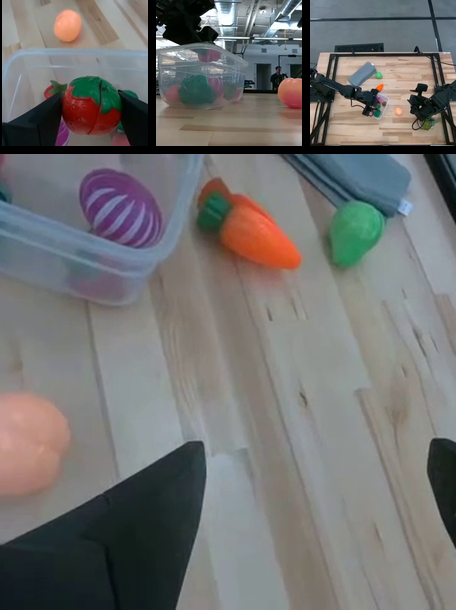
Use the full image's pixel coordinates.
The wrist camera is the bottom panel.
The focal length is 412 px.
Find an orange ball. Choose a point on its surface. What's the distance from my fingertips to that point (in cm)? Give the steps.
Where the fingertips would meet: at (318, 455), depth ≈ 10.9 cm
Orange ball: at (9, 444), depth ≈ 19.4 cm
Ahead = object depth - fingertip depth = 19.4 - 10.9 = 8.5 cm
Right of the fingertips ≈ -13.9 cm
Down from the fingertips ≈ 1.0 cm
Total distance = √(ahead² + right² + down²) = √(8.5² + (-13.9)² + 1.0²) = 16.3 cm
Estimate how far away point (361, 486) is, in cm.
32.5
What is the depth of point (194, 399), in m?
0.291
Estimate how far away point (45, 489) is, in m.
0.233
